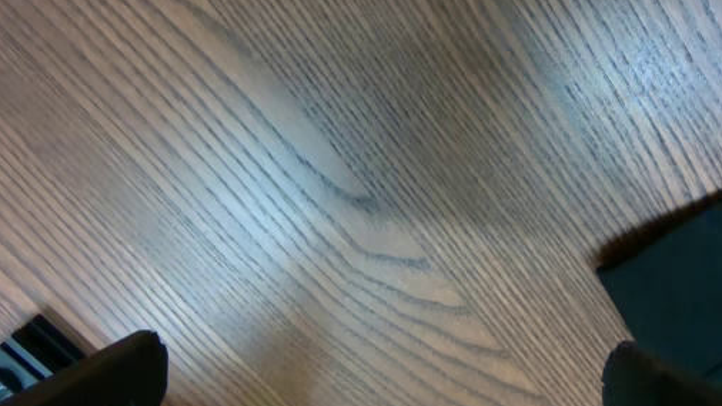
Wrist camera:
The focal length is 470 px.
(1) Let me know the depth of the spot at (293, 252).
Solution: 225 mm
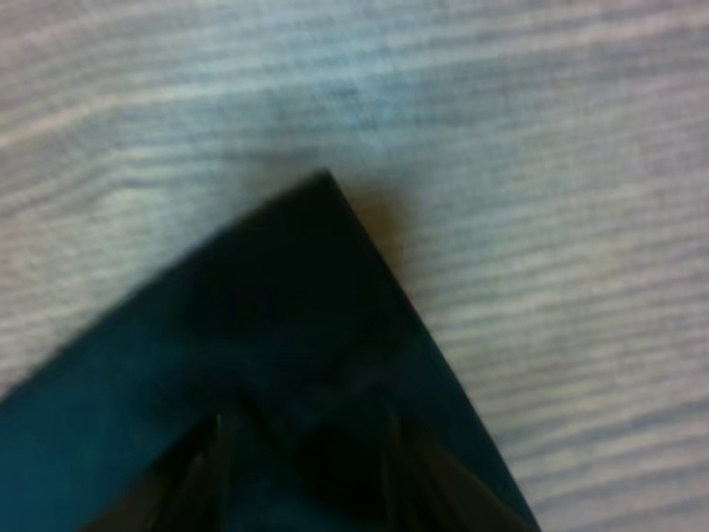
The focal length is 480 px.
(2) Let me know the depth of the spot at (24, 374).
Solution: 122 mm
